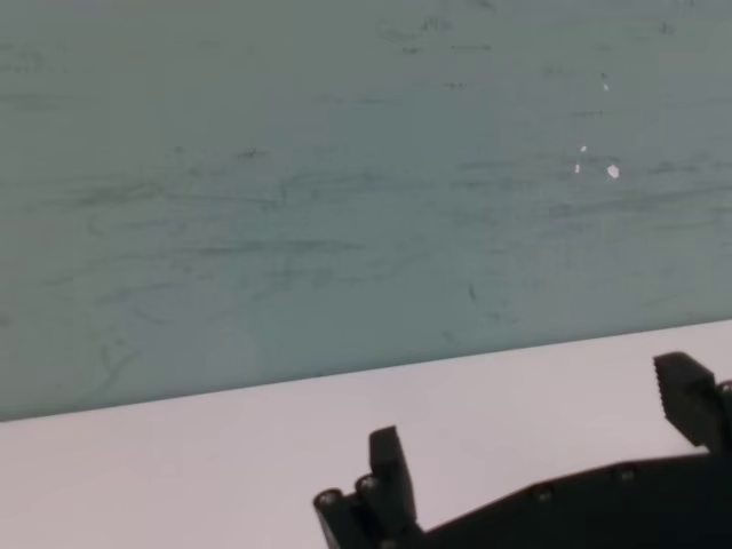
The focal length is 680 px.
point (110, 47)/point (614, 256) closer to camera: Point (110, 47).
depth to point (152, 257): 46.0 cm.
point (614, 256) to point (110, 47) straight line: 36.7 cm.
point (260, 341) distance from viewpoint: 48.7 cm.
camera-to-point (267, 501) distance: 35.2 cm.
